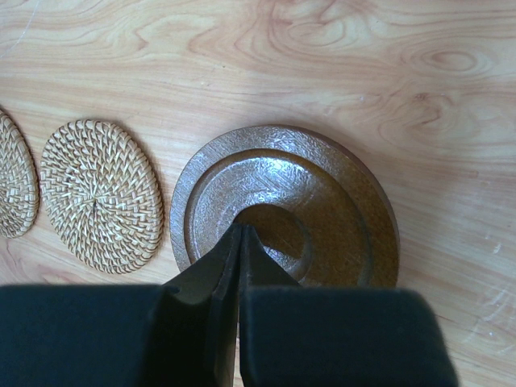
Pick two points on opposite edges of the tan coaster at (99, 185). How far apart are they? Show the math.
Actual size ≈ 9.5 cm
Edge pixels: (71, 123), (132, 270)
Size in pixels = sqrt((132 - 71)^2 + (270 - 123)^2) = 159 px
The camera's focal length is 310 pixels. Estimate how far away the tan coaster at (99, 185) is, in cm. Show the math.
Depth = focal length * actual size / size in pixels = 310 * 9.5 / 159 = 18.5 cm
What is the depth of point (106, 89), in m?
0.173
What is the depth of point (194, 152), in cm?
15.8
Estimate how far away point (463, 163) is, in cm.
11.1
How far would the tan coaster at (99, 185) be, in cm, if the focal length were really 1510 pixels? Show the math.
Depth = focal length * actual size / size in pixels = 1510 * 9.5 / 159 = 90.2 cm
